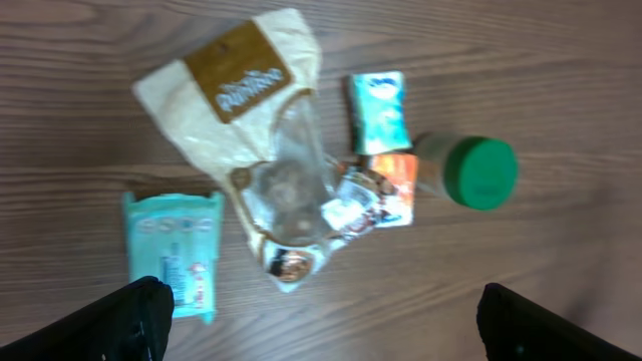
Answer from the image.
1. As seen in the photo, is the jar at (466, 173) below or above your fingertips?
Above
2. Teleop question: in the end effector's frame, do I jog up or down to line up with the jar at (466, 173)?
Down
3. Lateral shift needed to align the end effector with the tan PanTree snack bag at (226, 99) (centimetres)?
Left 7.6 centimetres
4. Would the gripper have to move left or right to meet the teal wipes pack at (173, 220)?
Left
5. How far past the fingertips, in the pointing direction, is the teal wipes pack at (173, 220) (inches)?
6.3 inches
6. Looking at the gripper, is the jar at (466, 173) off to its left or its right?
Right
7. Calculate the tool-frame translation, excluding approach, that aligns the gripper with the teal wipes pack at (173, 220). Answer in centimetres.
Left 12.5 centimetres, down 7.7 centimetres
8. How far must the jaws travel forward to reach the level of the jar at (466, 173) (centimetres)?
18.5 centimetres
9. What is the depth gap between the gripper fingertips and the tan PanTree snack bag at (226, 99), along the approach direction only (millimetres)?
188 millimetres
